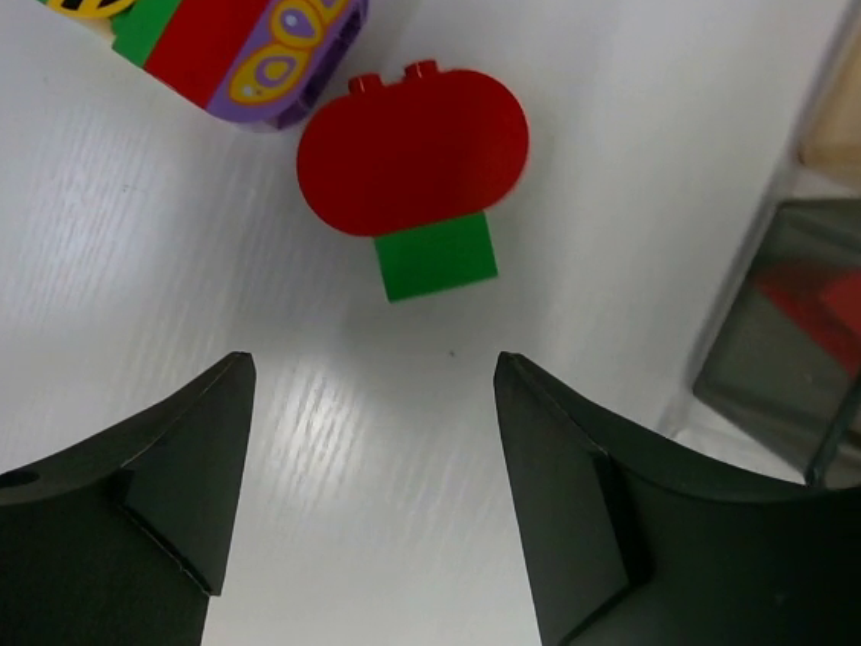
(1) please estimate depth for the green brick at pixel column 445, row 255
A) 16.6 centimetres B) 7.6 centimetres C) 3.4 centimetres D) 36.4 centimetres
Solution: A
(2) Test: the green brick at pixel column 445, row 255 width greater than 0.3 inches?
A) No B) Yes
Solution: B
